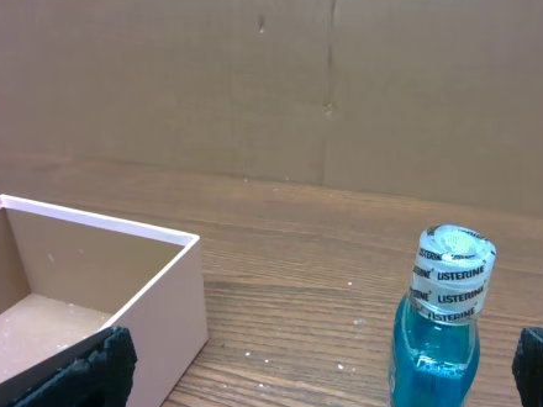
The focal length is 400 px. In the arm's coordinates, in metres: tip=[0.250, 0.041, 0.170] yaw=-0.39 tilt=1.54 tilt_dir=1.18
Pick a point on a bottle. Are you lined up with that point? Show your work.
Bottle: at (439, 342)
Where the gripper would land if lowered vertically: below the picture
Offset right in the picture ≈ 0.052 m
Offset up in the picture ≈ 0.052 m
Picture right, in the arm's axes = (cos(yaw), sin(yaw)) = (cos(-0.39), sin(-0.39)) = (0.925, -0.380)
Picture up, in the arm's axes = (-sin(yaw), cos(yaw)) = (0.380, 0.925)
Move = offset right × picture right + offset up × picture up = 0.052 × (0.925, -0.380) + 0.052 × (0.380, 0.925) = (0.068, 0.028) m
Goal = tip + move = (0.250, 0.041) + (0.068, 0.028) = (0.318, 0.069) m
Distance to move = √(0.068² + 0.028²) = 0.074 m
Lined up (within 0.02 m)? 0.074 ≥ 0.02, so no
